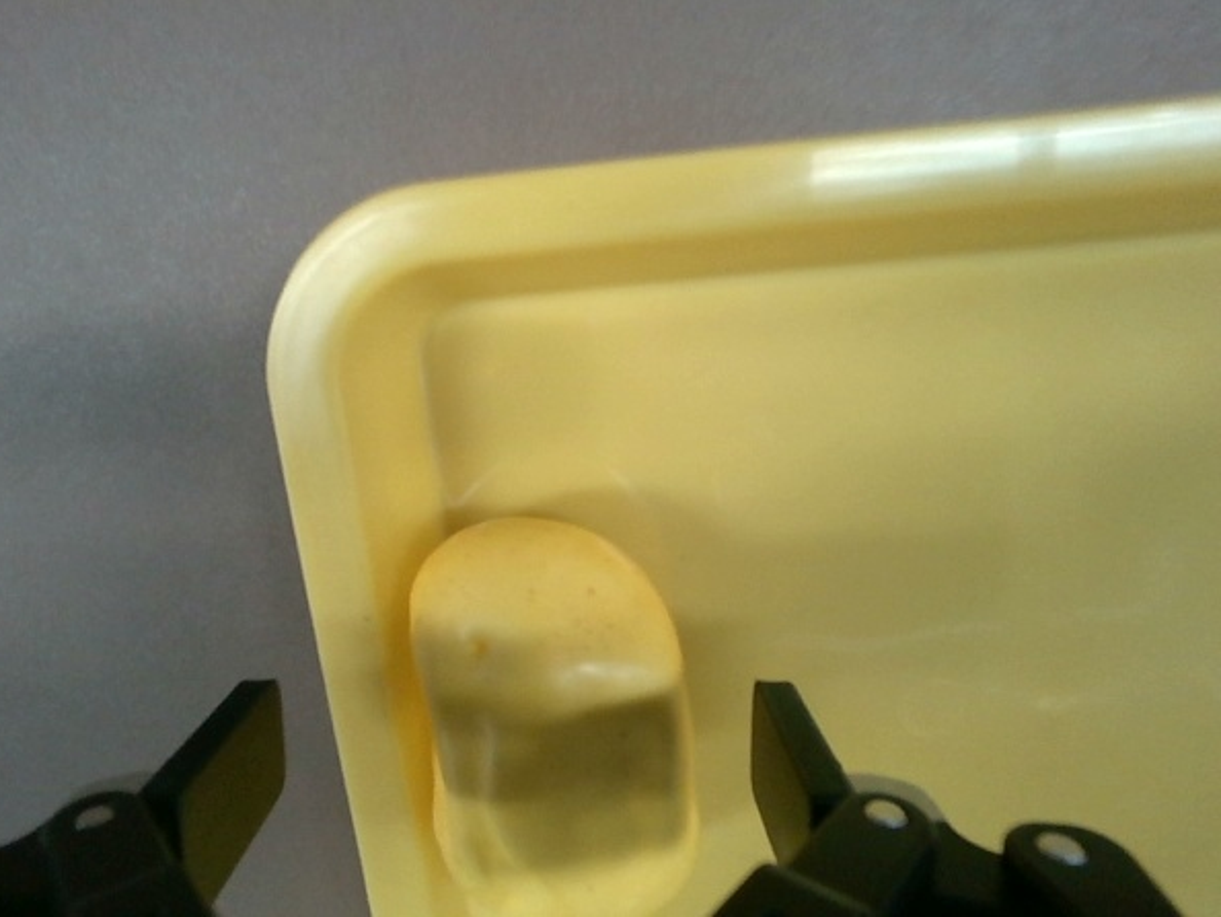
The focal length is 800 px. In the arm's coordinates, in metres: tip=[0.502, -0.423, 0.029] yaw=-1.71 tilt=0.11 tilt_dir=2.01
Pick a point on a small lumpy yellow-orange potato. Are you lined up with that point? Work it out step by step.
Small lumpy yellow-orange potato: pixel (547, 702)
Where the gripper would land: (519, 733)
Gap right in the image ~ 0.006 m
Gap up in the image ~ 0.007 m
Image right, in the arm's axes = (cos(yaw), sin(yaw)) = (cos(-1.71), sin(-1.71)) = (-0.139, -0.990)
Image up, in the arm's axes = (-sin(yaw), cos(yaw)) = (0.990, -0.139)
Move = gap right * image right + gap up * image up = 0.006 * (-0.139, -0.990) + 0.007 * (0.990, -0.139) = (0.006, -0.007) m
Goal = tip + move = (0.502, -0.423) + (0.006, -0.007) = (0.508, -0.430) m
Length of the move = sqrt(0.006**2 + (-0.007)**2) = 0.009 m
Lined up (within 0.02 m)? 0.009 < 0.02, so yes
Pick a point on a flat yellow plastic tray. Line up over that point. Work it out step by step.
Flat yellow plastic tray: pixel (893, 424)
Where the gripper would land: (519, 733)
Gap right in the image ~ 0.084 m
Gap up in the image ~ 0.058 m
Image right, in the arm's axes = (cos(yaw), sin(yaw)) = (cos(-1.71), sin(-1.71)) = (-0.139, -0.990)
Image up, in the arm's axes = (-sin(yaw), cos(yaw)) = (0.990, -0.139)
Move = gap right * image right + gap up * image up = 0.084 * (-0.139, -0.990) + 0.058 * (0.990, -0.139) = (0.046, -0.091) m
Goal = tip + move = (0.502, -0.423) + (0.046, -0.091) = (0.548, -0.514) m
Length of the move = sqrt(0.046**2 + (-0.091)**2) = 0.102 m
Lined up before the move (within 0.02 m)? 0.102 >= 0.02, so no
